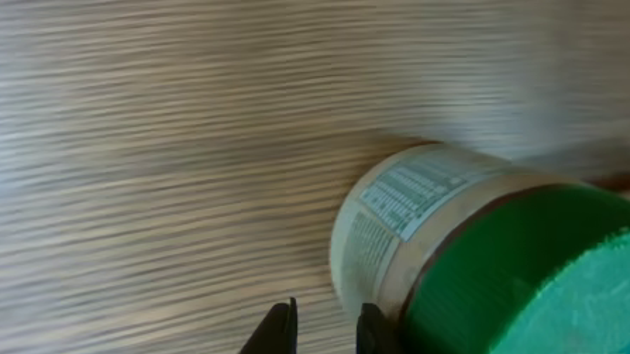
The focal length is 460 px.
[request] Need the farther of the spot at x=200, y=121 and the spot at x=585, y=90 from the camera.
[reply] spot at x=585, y=90
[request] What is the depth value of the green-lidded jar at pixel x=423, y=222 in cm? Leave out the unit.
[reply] 10.5
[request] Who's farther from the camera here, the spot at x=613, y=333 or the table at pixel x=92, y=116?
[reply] table at pixel x=92, y=116
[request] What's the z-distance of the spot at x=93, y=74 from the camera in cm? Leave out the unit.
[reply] 12.7
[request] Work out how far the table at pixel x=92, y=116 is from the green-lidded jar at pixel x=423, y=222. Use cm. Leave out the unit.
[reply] 9.5
